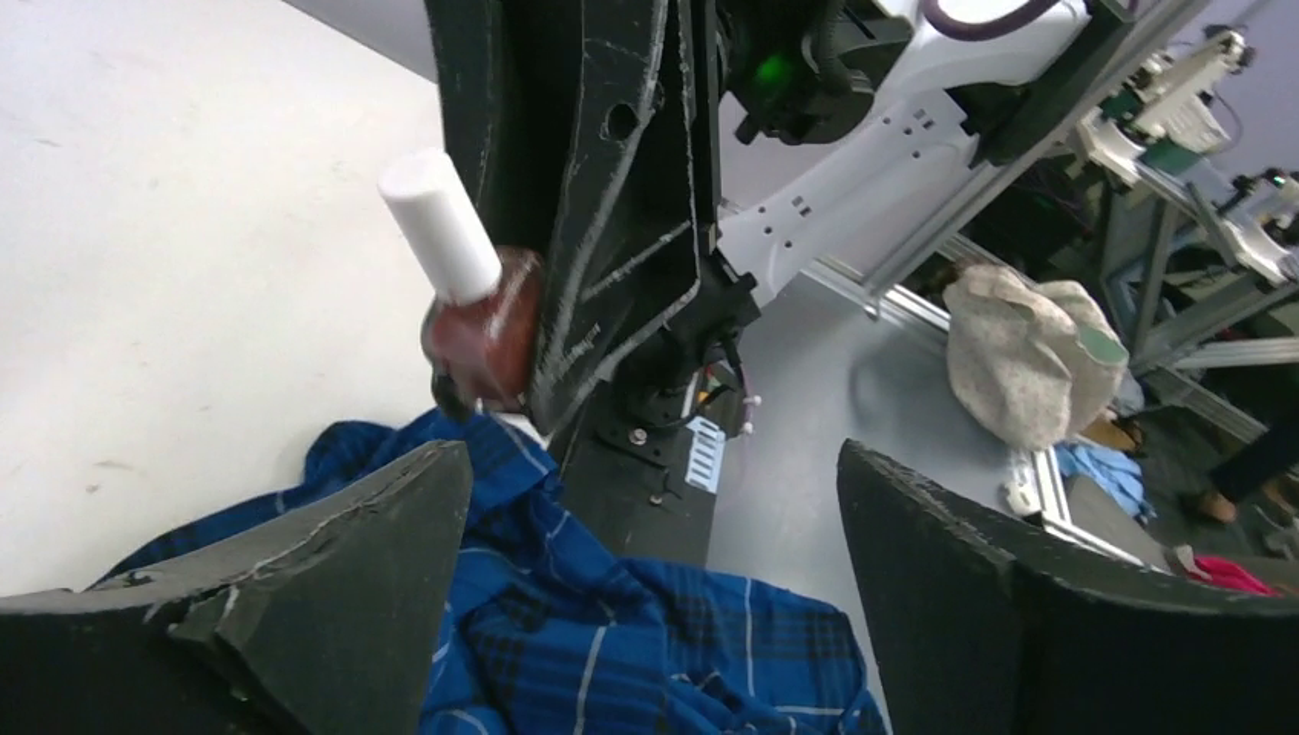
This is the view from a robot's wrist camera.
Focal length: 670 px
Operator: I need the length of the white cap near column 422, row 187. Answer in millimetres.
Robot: 35
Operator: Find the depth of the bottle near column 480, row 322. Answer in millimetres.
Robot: 156
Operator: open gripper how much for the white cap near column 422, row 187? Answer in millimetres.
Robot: 16
